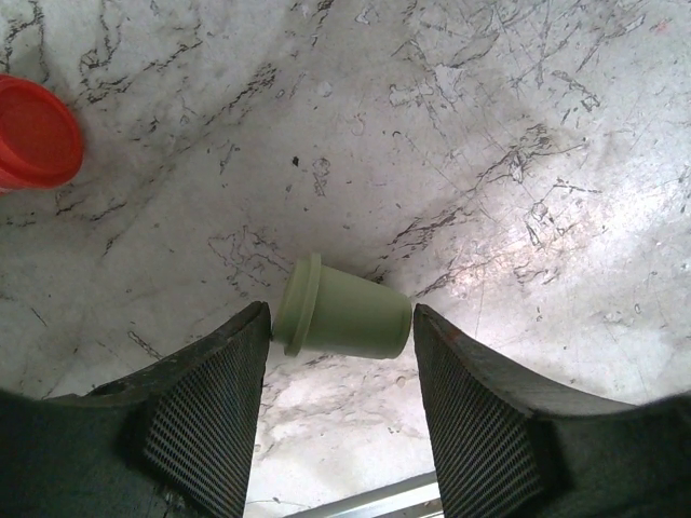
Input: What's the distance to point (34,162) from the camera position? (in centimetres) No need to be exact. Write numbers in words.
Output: thirteen centimetres
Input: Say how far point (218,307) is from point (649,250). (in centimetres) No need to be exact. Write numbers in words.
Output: sixteen centimetres
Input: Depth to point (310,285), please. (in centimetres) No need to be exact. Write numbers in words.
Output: twelve centimetres
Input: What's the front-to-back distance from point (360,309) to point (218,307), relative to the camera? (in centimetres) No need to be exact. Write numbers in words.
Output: four centimetres
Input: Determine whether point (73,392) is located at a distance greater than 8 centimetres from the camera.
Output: yes
